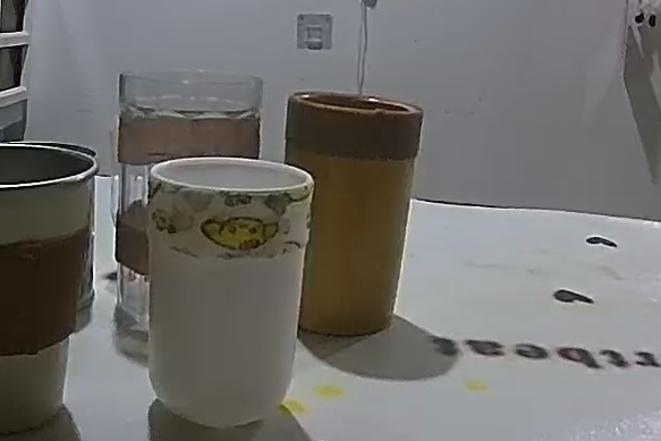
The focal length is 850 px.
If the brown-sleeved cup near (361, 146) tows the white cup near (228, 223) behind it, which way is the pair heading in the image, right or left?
right
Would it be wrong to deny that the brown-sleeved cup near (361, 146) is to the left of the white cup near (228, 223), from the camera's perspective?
no
